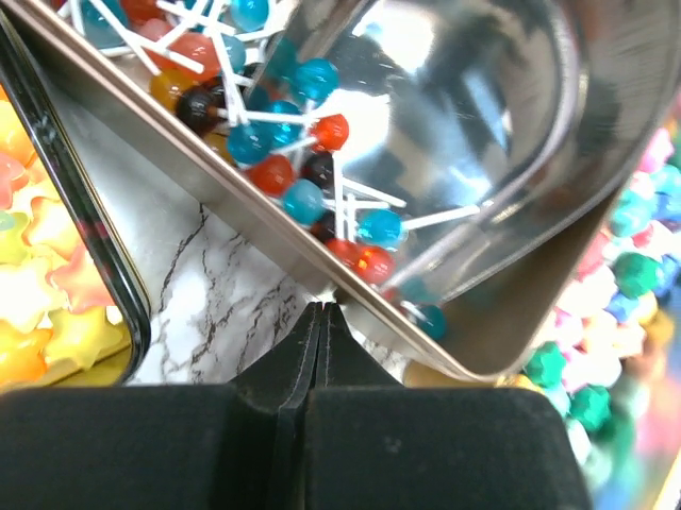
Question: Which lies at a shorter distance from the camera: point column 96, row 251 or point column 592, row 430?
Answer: Point column 96, row 251.

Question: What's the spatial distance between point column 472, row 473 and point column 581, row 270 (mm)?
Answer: 208 mm.

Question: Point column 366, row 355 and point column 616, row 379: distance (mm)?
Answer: 198 mm.

